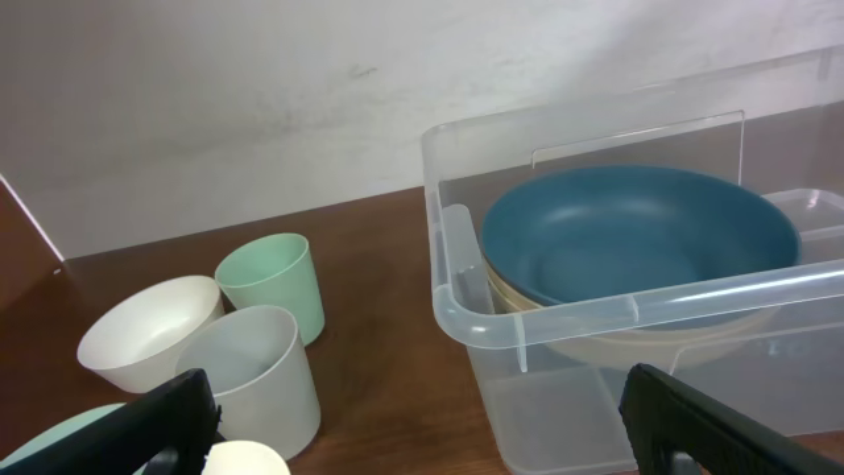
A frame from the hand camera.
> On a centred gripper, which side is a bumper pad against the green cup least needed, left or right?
right
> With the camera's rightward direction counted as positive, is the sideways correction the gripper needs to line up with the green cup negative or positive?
negative
